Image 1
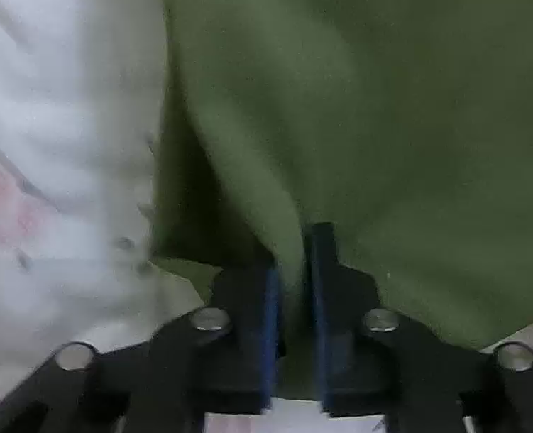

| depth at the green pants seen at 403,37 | 12.5 centimetres |
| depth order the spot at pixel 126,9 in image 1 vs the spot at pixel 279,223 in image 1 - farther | The spot at pixel 126,9 in image 1 |
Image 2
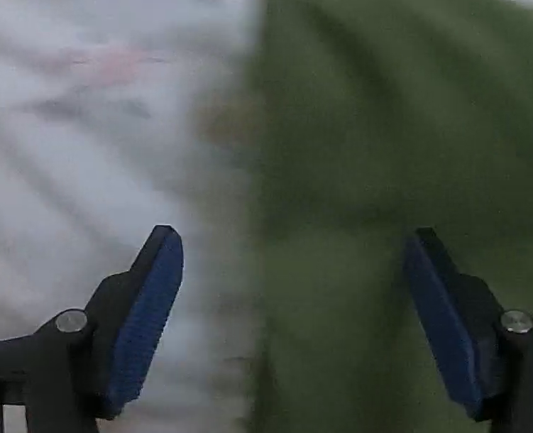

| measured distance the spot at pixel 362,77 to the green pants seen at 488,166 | 4.9 centimetres |
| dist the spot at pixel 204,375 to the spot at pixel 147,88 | 10.6 centimetres |
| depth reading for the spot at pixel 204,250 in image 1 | 13.8 centimetres |
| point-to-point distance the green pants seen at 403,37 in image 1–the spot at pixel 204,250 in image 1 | 9.3 centimetres |
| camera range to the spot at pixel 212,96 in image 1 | 11.0 centimetres |
